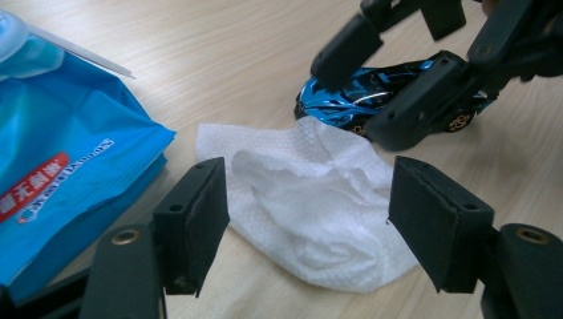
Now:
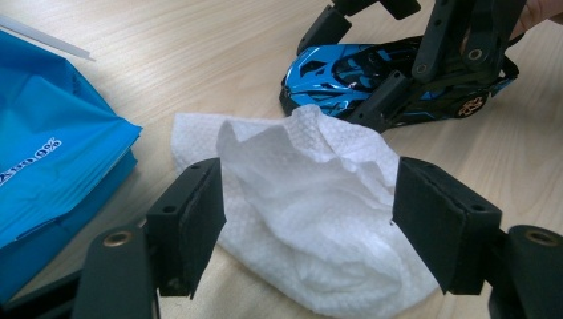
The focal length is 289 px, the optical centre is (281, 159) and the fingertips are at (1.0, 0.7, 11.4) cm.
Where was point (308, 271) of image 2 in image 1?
[304, 251]
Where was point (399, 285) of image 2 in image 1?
[375, 261]
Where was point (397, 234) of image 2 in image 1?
[379, 225]
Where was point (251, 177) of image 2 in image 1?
[258, 178]
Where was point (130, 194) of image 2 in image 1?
[161, 187]
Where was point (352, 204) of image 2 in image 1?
[342, 201]
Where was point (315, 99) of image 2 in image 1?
[324, 112]
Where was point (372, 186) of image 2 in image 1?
[360, 188]
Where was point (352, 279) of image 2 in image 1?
[339, 257]
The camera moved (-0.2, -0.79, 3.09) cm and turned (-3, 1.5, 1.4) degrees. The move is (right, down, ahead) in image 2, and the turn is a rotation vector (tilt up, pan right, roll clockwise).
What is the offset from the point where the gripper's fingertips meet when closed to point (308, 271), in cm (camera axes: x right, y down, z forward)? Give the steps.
In image 1: (304, 251)
Lens distortion: small
With the camera's turn undone = (304, 251) rotated by (3, -1.5, -1.4) degrees = (298, 234)
Parallax in y = 234 − 271 = -37 px
Pixels from centre = 234 − 159 = 75 px
Depth = (focal length × move down − pixels from centre × move ahead) ÷ parallax = (289 × (-0.79) − 75 × 3.09) ÷ (-37) = (-228.31 − 231.75) ÷ (-37) = -460.06 ÷ (-37) = 12.4 cm
Right of the camera = (x − centre x) × depth ÷ focal length = (308 − 281) × 12.4 ÷ 289 = 1.2 cm
Down from the camera = (y − centre y) × depth ÷ focal length = (271 − 159) × 12.4 ÷ 289 = 4.8 cm
Offset = (right, down, depth) − fingertips = (1.2, 4.8, 12.4) − (1.0, 0.7, 11.4) = (0.2, 4.1, 1.0) cm
Would the fingertips close on that exact spot? no
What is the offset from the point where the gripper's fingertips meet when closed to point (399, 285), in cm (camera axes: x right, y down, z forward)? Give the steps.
In image 1: (375, 261)
Lens distortion: small
With the camera's turn undone = (375, 261) rotated by (3, -1.5, -1.4) degrees = (367, 241)
Parallax in y = 241 − 285 = -44 px
Pixels from centre = 241 − 159 = 82 px
Depth = (focal length × move down − pixels from centre × move ahead) ÷ parallax = (289 × (-0.79) − 82 × 3.09) ÷ (-44) = (-228.31 − 253.38) ÷ (-44) = -481.69 ÷ (-44) = 10.9 cm
Right of the camera = (x − centre x) × depth ÷ focal length = (399 − 281) × 10.9 ÷ 289 = 4.5 cm
Down from the camera = (y − centre y) × depth ÷ focal length = (285 − 159) × 10.9 ÷ 289 = 4.8 cm
Offset = (right, down, depth) − fingertips = (4.5, 4.8, 10.9) − (1.0, 0.7, 11.4) = (3.5, 4.1, -0.5) cm
Would the fingertips close on that exact spot? no
